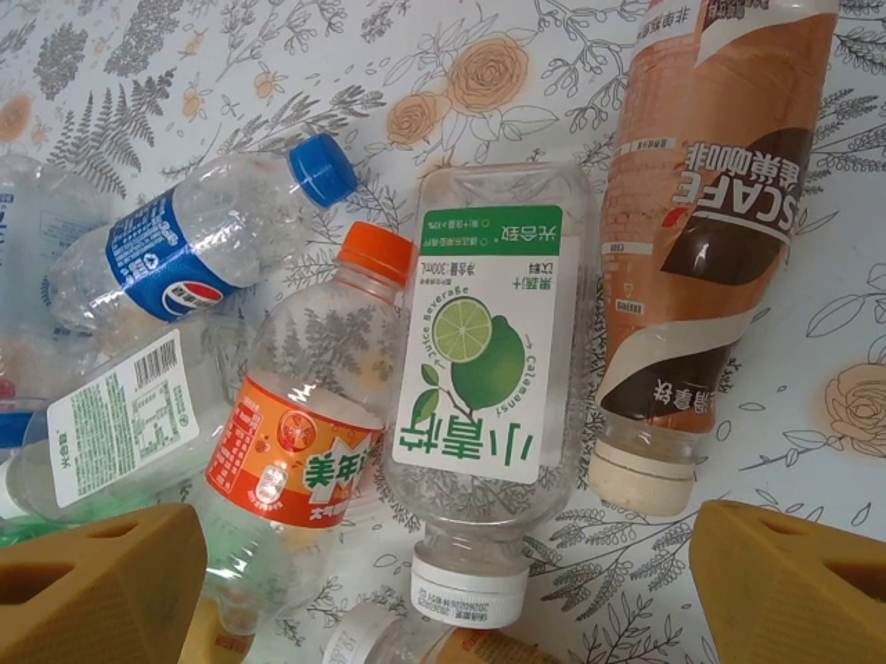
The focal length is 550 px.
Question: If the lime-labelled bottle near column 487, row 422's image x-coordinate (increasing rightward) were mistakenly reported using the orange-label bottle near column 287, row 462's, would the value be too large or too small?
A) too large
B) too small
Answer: B

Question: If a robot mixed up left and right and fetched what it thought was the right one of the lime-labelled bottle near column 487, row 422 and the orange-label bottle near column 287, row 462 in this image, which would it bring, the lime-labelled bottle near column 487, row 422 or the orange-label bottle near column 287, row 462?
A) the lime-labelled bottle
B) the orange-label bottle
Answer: B

